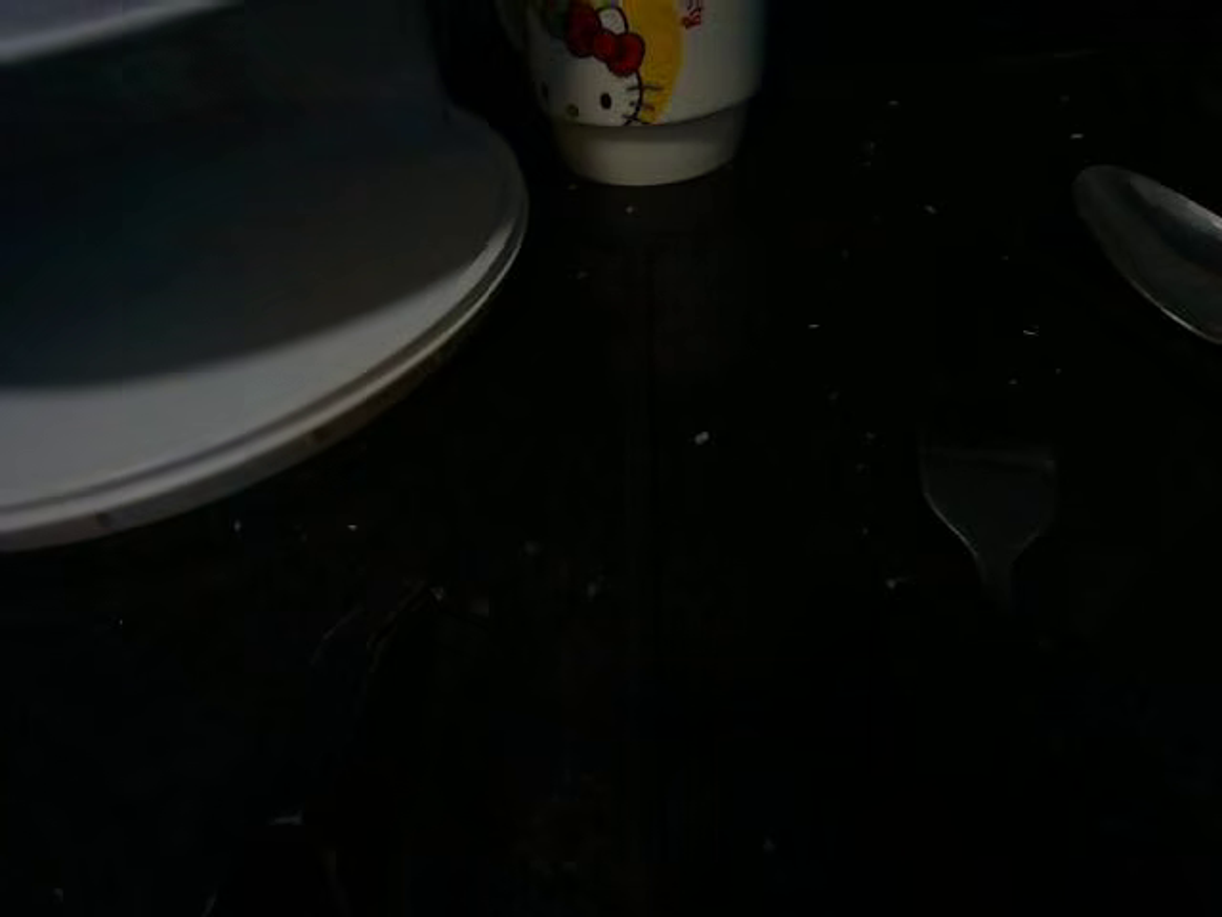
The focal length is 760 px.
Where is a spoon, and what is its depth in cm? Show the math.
Location: (1156, 234)
Edge pixels: (1131, 284), (1192, 203)
Size in the image = sqrt((1192 - 1131)^2 + (284 - 203)^2) = 101 px
Physical size: about 2.6 cm
Distance = focal length * physical size / size in the image = 760 * 2.6 / 101 = 19.6 cm
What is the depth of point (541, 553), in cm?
15.5
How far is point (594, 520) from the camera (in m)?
0.16
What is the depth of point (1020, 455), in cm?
15.9
